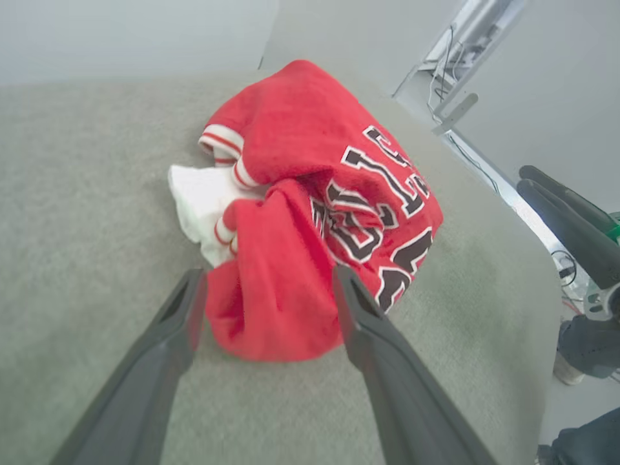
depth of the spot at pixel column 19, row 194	15.7 centimeters
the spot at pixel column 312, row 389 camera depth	18.2 centimeters
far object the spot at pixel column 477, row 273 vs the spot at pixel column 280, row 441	the spot at pixel column 477, row 273
